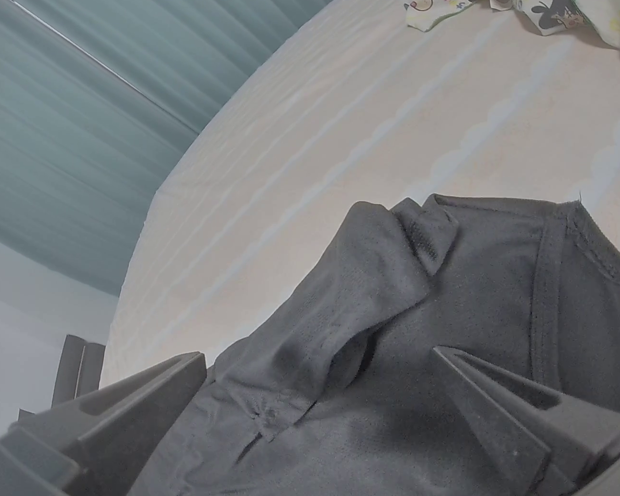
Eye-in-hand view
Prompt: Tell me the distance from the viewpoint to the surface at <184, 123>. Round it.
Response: 1.18 m

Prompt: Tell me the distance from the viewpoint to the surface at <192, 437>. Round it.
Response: 0.17 m

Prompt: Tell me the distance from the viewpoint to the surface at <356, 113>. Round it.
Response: 0.23 m

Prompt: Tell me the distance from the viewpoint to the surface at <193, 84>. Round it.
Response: 1.06 m

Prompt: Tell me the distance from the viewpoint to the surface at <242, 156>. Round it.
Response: 0.40 m

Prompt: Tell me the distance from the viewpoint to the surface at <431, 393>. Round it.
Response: 0.09 m

